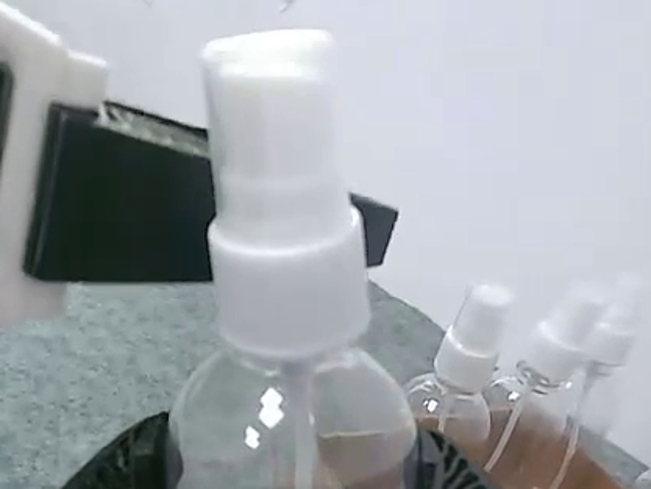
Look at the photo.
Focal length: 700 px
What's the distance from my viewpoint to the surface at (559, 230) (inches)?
approx. 21.3 in
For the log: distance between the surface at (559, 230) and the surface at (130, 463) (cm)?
approx. 47.9 cm
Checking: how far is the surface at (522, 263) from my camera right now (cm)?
approx. 56.3 cm
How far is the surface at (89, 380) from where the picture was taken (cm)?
approx. 39.8 cm
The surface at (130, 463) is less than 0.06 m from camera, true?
no
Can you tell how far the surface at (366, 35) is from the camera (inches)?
approx. 25.5 in
